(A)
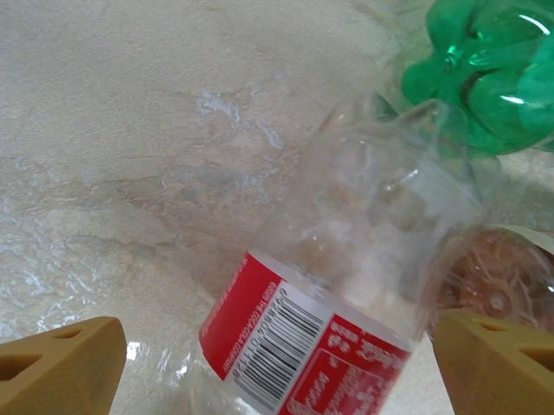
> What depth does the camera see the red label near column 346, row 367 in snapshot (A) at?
8.6 centimetres
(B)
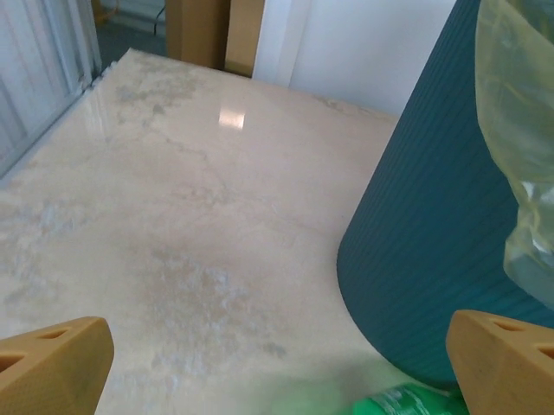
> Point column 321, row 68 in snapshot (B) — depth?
53.3 centimetres
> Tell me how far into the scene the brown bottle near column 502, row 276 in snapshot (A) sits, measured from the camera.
11.4 centimetres
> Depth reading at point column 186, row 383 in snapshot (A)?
13.7 centimetres
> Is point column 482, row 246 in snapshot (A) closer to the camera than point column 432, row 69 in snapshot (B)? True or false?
true
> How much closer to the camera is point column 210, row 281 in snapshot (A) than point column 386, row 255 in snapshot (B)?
10.4 centimetres
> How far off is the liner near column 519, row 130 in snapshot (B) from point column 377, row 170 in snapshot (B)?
14.8 centimetres
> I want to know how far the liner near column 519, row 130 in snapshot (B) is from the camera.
12.1 centimetres
